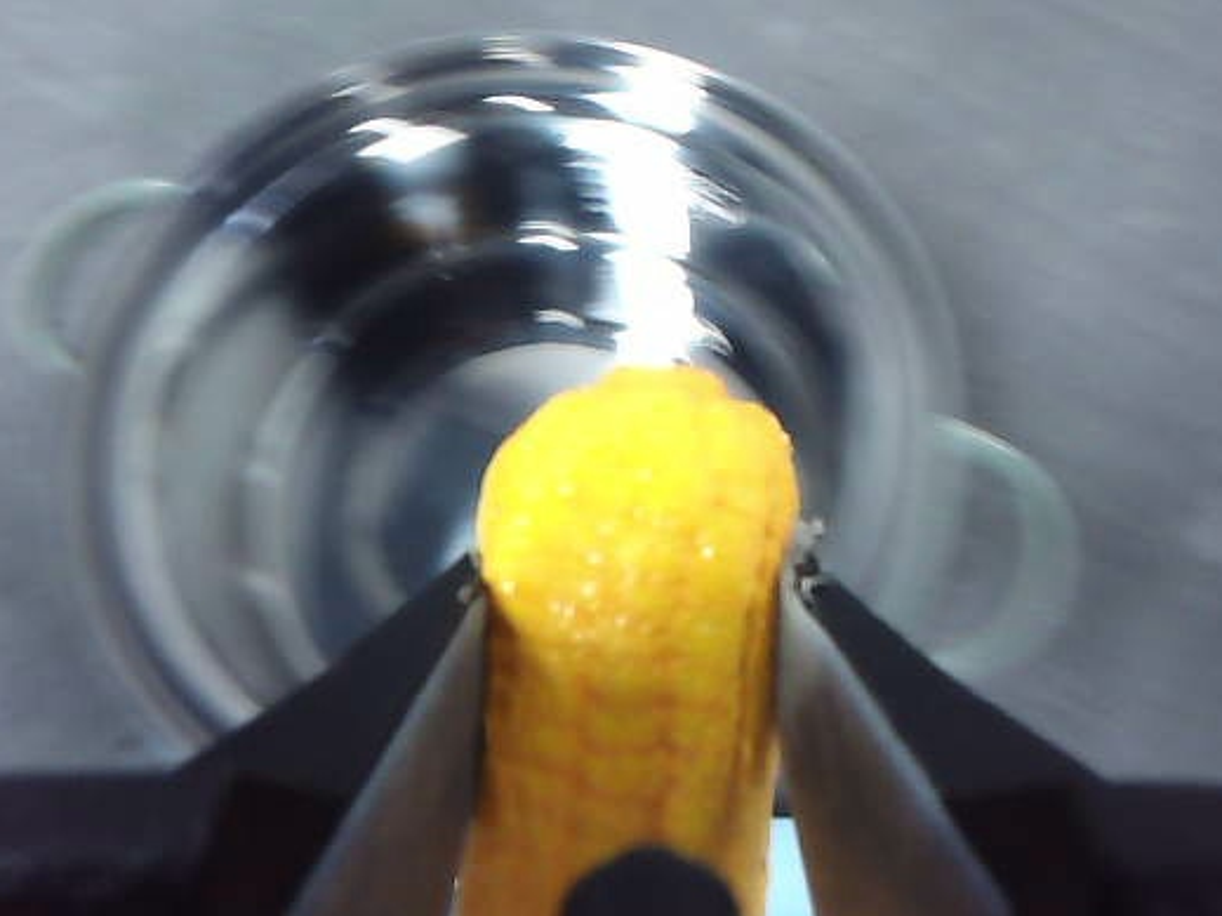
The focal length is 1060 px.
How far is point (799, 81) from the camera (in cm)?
48.7
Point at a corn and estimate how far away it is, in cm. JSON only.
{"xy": [639, 505], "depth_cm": 11.4}
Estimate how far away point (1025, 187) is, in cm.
45.9
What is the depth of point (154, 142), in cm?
48.9
